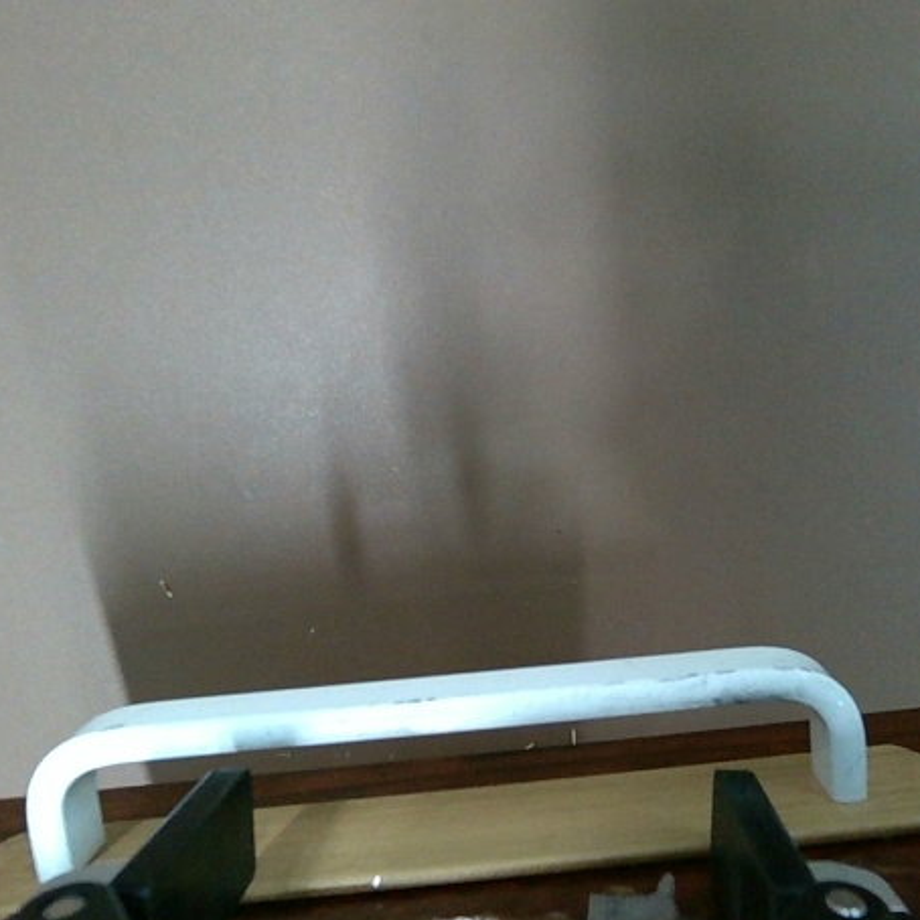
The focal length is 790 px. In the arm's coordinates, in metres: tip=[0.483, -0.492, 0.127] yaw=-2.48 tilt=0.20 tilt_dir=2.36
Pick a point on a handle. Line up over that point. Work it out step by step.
Handle: pixel (450, 710)
Where the gripper would land: (497, 561)
Offset right in the image ≈ -0.006 m
Offset up in the image ≈ 0.022 m (measured parallel to the ground, though from here the point appears below the landing spot)
Image right, in the arm's axes = (cos(yaw), sin(yaw)) = (cos(-2.48), sin(-2.48)) = (-0.789, -0.614)
Image up, in the arm's axes = (-sin(yaw), cos(yaw)) = (0.614, -0.789)
Move = offset right * image right + offset up * image up = -0.006 * (-0.789, -0.614) + 0.022 * (0.614, -0.789) = (0.018, -0.014) m
Target = tip + move = (0.483, -0.492) + (0.018, -0.014) = (0.501, -0.506) m
Distance to move = sqrt(0.018^2 + (-0.014)^2) = 0.023 m
Already lined up (within 0.02 m)? 0.023 >= 0.02, so no
